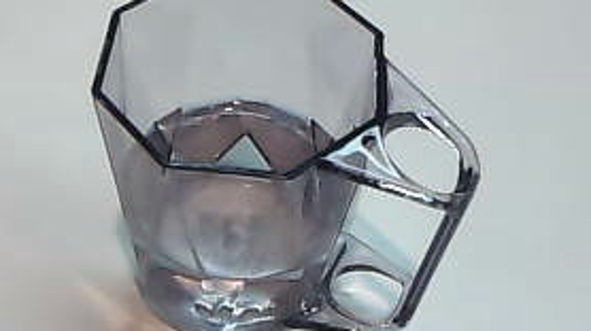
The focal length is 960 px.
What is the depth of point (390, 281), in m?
0.32
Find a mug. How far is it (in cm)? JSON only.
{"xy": [249, 98], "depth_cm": 31.1}
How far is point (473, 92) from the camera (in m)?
0.39
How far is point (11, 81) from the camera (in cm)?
39.2
